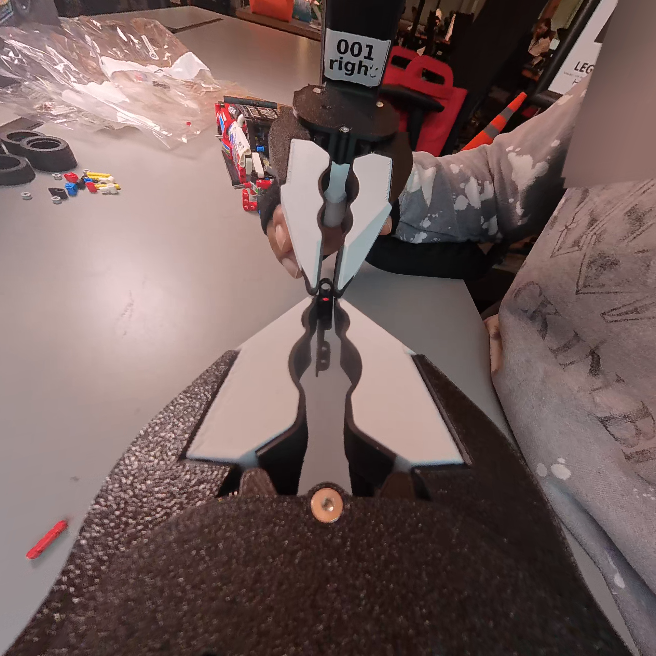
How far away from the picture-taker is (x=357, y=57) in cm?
17.3

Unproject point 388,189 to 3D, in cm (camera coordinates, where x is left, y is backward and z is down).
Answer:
(-3.6, -16.3, -8.2)

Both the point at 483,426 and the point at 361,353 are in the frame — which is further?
the point at 361,353

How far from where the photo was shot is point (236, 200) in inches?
14.33

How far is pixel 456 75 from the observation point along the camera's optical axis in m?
1.072

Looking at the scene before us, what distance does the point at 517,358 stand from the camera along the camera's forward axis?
9.37 inches

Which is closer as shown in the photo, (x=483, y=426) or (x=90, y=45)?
(x=483, y=426)

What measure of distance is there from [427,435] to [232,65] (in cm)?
100.7

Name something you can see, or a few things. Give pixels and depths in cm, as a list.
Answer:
- thin black beam (322, 351): 14.9 cm
- small red pin (325, 299): 14.0 cm
- grey table (124, 284): 24.3 cm

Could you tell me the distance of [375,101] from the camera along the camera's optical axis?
191mm

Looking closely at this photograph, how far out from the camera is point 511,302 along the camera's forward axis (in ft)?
0.891

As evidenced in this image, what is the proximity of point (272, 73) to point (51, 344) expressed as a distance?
34.49 inches

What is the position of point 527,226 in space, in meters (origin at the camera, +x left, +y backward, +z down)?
(-0.232, -0.320, -0.118)

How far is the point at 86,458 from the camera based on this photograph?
0.524 ft

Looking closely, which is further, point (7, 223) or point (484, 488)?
point (7, 223)

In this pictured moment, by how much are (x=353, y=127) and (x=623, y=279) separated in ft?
0.653

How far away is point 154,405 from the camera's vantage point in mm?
185

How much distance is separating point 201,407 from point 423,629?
6.4cm
